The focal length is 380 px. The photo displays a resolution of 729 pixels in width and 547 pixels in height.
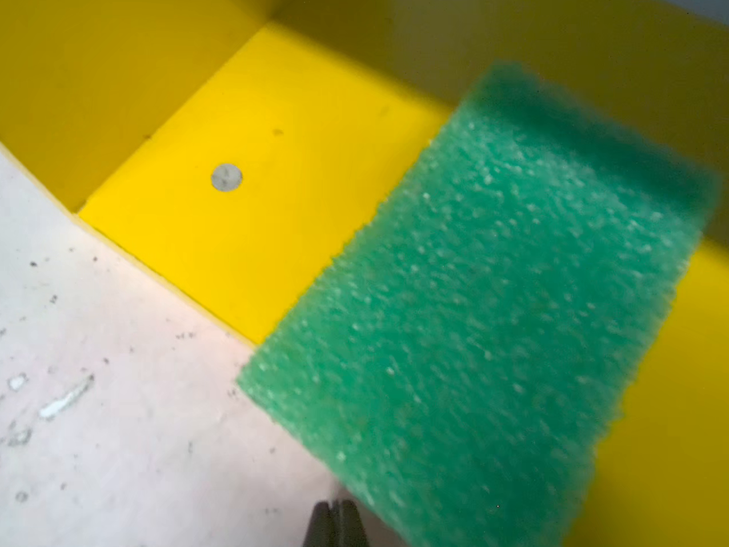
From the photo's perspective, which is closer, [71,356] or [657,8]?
[71,356]

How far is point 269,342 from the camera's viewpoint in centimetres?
8.4

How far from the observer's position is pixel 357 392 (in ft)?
0.265

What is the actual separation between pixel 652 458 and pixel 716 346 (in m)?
0.037

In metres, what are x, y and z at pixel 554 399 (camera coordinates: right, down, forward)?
(0.040, 0.025, 0.085)

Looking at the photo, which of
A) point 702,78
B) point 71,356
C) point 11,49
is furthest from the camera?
point 702,78

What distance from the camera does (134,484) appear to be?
9.6 cm

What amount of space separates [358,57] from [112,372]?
5.24 inches

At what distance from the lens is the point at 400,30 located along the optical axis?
158 mm

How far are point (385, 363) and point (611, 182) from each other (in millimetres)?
77

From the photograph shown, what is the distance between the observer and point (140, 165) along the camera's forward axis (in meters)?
0.123

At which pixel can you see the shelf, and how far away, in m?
(247, 226), 0.117 m

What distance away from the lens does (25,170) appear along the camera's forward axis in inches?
3.81

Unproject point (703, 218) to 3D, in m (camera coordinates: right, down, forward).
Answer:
(0.084, -0.012, 0.106)

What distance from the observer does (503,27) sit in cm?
16.3

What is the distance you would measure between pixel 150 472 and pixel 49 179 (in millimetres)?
81

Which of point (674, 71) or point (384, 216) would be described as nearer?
point (384, 216)

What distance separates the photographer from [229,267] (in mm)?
111
